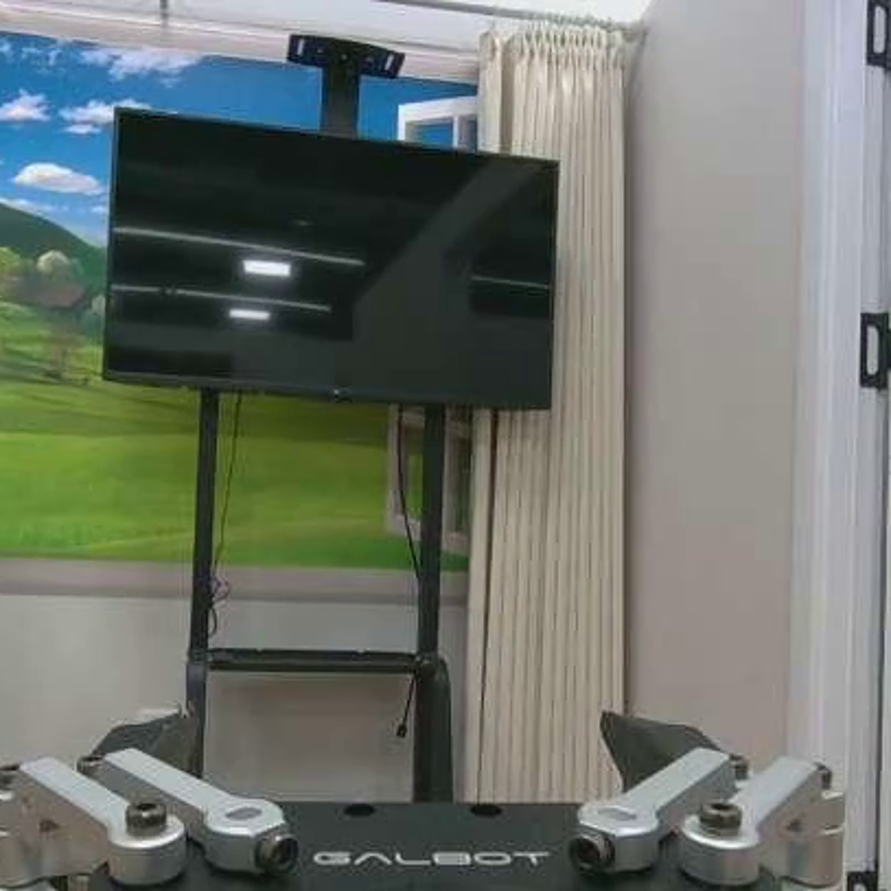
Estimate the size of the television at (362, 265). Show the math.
True span ≈ 94.4 cm
Opposite edges: (107, 244), (555, 281)
Span in the image = √((555 - 107)² + (281 - 244)²) = 450 px
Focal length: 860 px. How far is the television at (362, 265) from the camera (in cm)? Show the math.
Distance = focal length · true span / span in the image = 860 · 94.4 / 450 = 180.4 cm
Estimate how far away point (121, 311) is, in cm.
171.3
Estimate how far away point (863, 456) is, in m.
1.379
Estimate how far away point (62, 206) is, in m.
1.958
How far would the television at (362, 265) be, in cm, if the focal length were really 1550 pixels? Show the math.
Distance = focal length · true span / span in the image = 1550 · 94.4 / 450 = 325.2 cm
